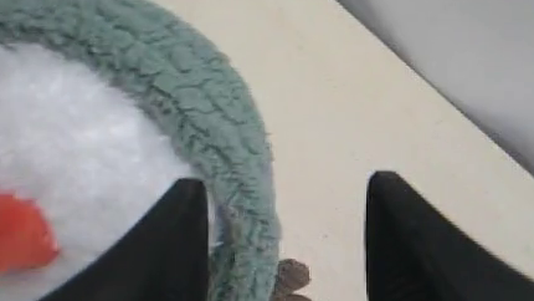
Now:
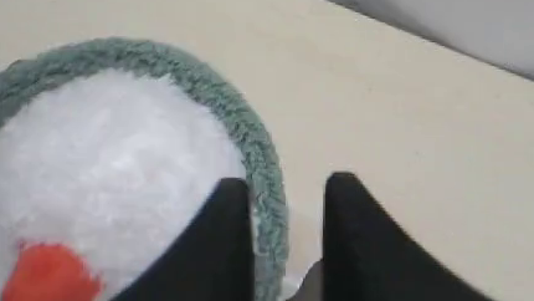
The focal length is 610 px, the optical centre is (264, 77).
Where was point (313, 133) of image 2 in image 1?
[266, 107]
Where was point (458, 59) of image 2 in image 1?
[414, 78]
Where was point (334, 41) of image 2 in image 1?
[309, 23]
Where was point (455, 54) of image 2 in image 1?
[412, 72]
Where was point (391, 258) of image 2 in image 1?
on the gripper
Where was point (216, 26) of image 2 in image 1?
out of view
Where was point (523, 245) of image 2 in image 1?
hidden
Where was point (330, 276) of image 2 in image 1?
on the gripper
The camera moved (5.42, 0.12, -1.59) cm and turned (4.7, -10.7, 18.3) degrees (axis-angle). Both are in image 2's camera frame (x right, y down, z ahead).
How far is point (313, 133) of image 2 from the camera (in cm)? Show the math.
Match in image 1: (266, 107)
Lens distortion: small
With the camera's turn undone = (266, 107) rotated by (-4.7, 10.7, -18.3) degrees = (398, 137)
Disparity in x = 398 - 313 = 85 px
Pixels from centre = 398 - 264 = 134 px
Depth = (focal length * move right - pixels from centre * move ahead) / disparity = (610 * 5.42 - 134 * (-1.59)) / 85 = (3306.2 - (-213.06)) / 85 = 3519.26 / 85 = 41.4 cm
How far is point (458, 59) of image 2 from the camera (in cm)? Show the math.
Match in image 1: (414, 78)
Lens distortion: small
With the camera's turn undone = (414, 78) rotated by (-4.7, 10.7, -18.3) degrees = (541, 60)
Disparity in x = 541 - 458 = 83 px
Pixels from centre = 541 - 264 = 277 px
Depth = (focal length * move right - pixels from centre * move ahead) / disparity = (610 * 5.42 - 277 * (-1.59)) / 83 = (3306.2 - (-440.43)) / 83 = 3746.63 / 83 = 45.1 cm
